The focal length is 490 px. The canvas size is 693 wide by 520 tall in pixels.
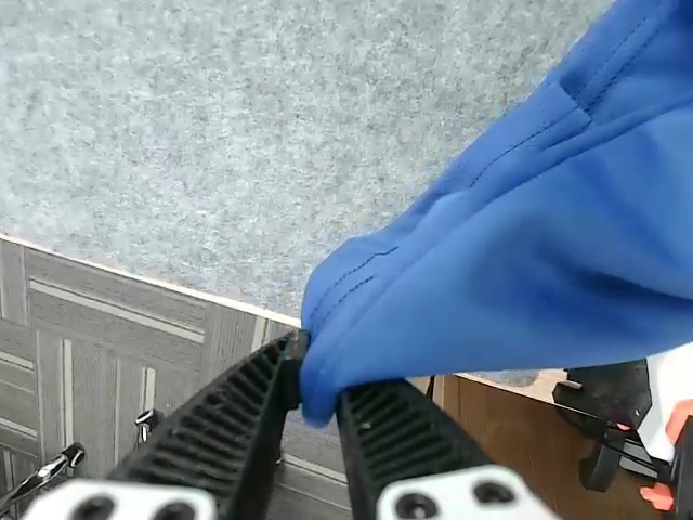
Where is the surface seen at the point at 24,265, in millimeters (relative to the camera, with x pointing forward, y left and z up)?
(1280, 802, -24)

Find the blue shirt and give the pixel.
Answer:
(519,271)

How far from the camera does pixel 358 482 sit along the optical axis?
8.5 centimetres

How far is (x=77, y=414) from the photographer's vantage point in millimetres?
1457

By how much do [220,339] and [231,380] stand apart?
45.19 inches

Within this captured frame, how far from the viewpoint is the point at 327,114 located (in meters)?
0.206

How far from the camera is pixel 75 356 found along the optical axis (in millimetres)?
1367

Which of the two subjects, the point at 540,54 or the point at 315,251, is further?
the point at 315,251

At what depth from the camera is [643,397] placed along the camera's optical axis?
223mm

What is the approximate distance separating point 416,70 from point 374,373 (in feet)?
0.419

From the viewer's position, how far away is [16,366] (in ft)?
4.759

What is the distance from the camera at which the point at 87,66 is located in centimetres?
23.0

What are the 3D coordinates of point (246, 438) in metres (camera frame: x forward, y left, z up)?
(0.090, 0.016, -0.033)

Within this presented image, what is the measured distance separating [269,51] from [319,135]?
0.129ft

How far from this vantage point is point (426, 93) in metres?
0.192

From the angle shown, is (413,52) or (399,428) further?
(413,52)

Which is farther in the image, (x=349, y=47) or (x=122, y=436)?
(x=122, y=436)
